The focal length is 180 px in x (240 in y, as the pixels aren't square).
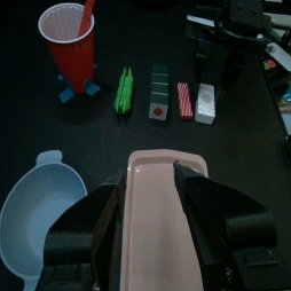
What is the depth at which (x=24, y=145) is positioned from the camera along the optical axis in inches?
12.73

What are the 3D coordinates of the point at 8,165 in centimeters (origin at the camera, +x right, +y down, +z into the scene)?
(-23.5, 2.6, 30.6)

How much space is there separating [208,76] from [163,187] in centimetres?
25.3

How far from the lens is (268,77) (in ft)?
1.466

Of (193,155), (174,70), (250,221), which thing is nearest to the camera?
(250,221)

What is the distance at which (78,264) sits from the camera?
6.9cm

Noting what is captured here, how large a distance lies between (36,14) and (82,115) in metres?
0.304

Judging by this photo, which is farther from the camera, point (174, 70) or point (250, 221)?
point (174, 70)

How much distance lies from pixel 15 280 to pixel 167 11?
57.0 cm

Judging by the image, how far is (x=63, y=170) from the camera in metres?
0.256

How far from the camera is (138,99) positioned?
1.262 feet

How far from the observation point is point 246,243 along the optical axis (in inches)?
2.83

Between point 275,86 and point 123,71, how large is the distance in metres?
0.391

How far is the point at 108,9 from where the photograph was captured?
1.669ft

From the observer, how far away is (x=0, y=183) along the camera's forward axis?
293mm

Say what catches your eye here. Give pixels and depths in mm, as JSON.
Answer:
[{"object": "pink tray", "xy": [156, 228], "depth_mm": 282}]

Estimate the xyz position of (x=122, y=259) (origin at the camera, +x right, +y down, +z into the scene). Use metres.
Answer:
(-0.033, 0.121, 0.252)

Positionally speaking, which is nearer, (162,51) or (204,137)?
(204,137)
